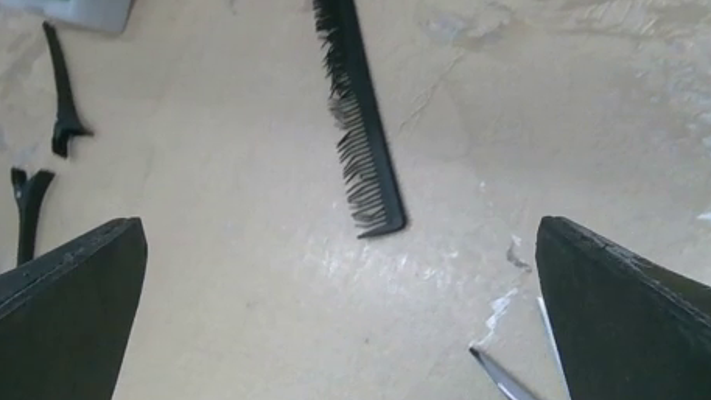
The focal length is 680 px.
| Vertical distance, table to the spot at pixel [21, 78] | 0.0 inches |
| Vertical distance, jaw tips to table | 6.0 inches |
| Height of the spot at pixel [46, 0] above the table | 1.7 inches |
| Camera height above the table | 11.0 inches |
